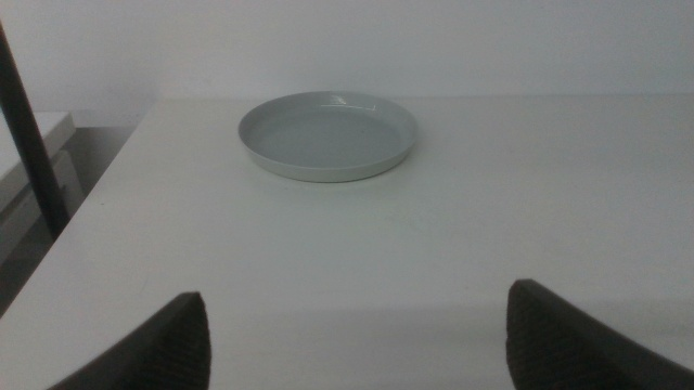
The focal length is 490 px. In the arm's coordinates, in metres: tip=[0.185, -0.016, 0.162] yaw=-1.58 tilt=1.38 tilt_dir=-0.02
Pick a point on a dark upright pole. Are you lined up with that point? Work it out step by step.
Dark upright pole: pixel (27, 142)
Where the gripper would land, going straight down: below the image
Error right in the image ≈ -0.240 m
Error up in the image ≈ 0.255 m
Image right, in the arm's axes = (cos(yaw), sin(yaw)) = (cos(-1.58), sin(-1.58)) = (-0.009, -1.000)
Image up, in the arm's axes = (-sin(yaw), cos(yaw)) = (1.000, -0.009)
Move = error right * image right + error up * image up = -0.240 * (-0.009, -1.000) + 0.255 * (1.000, -0.009) = (0.257, 0.238) m
Goal = tip + move = (0.185, -0.016) + (0.257, 0.238) = (0.442, 0.222) m
Distance to move = sqrt(0.257^2 + 0.238^2) = 0.350 m
Lined up (within 0.02 m)? 0.350 >= 0.02, so no
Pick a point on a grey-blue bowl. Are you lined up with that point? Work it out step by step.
Grey-blue bowl: pixel (328, 133)
Where the gripper would land, going straight down: below the image
Error right in the image ≈ -0.017 m
Error up in the image ≈ 0.400 m
Image right, in the arm's axes = (cos(yaw), sin(yaw)) = (cos(-1.58), sin(-1.58)) = (-0.009, -1.000)
Image up, in the arm's axes = (-sin(yaw), cos(yaw)) = (1.000, -0.009)
Move = error right * image right + error up * image up = -0.017 * (-0.009, -1.000) + 0.400 * (1.000, -0.009) = (0.400, 0.013) m
Goal = tip + move = (0.185, -0.016) + (0.400, 0.013) = (0.585, -0.003) m
Distance to move = sqrt(0.400^2 + 0.013^2) = 0.400 m
Lined up (within 0.02 m)? 0.400 >= 0.02, so no
